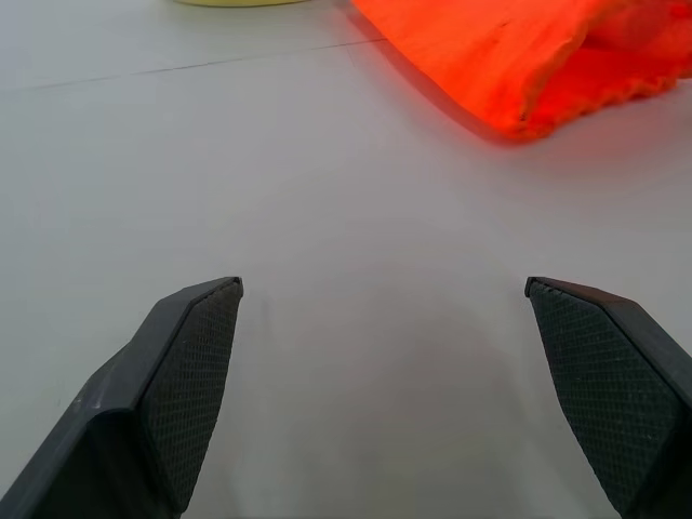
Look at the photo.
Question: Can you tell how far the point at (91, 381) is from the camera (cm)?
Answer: 6.3

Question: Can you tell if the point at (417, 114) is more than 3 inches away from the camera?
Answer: yep

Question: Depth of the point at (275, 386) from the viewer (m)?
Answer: 0.093

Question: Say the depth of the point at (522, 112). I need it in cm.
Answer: 15.5

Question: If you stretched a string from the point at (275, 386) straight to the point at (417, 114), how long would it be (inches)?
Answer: 5.5

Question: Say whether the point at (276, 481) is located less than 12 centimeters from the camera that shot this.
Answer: yep

